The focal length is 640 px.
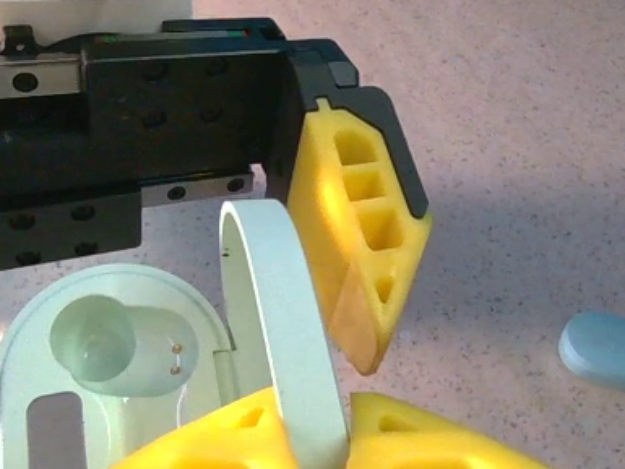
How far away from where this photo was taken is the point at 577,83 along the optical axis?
0.57m

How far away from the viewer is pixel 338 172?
15.2cm

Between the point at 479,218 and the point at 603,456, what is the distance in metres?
0.18

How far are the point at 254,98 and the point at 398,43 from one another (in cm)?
46.1

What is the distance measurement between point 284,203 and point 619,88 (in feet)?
1.65

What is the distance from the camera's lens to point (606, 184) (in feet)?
1.63

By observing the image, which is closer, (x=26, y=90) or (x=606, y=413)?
(x=26, y=90)

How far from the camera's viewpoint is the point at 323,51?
0.17 m

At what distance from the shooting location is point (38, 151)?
16.2cm

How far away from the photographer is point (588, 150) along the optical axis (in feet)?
1.71

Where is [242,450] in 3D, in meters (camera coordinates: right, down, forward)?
(-0.008, 0.025, 0.075)

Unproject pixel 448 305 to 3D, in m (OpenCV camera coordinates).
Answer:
(0.091, 0.047, 0.428)

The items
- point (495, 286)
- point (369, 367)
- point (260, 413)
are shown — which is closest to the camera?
point (260, 413)

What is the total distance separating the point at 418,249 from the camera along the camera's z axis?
15.0 centimetres

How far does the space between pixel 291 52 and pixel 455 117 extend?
39.5cm

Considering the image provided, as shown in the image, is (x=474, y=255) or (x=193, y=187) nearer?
(x=193, y=187)

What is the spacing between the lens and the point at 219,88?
170 millimetres

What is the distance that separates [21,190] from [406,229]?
102mm

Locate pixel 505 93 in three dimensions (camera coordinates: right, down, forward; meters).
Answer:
(0.174, -0.127, 0.561)

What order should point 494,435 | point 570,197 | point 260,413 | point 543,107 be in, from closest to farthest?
1. point 260,413
2. point 494,435
3. point 570,197
4. point 543,107

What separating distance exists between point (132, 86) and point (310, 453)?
0.12 meters

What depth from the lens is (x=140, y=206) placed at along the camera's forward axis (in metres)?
0.18

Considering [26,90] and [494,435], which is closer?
[26,90]
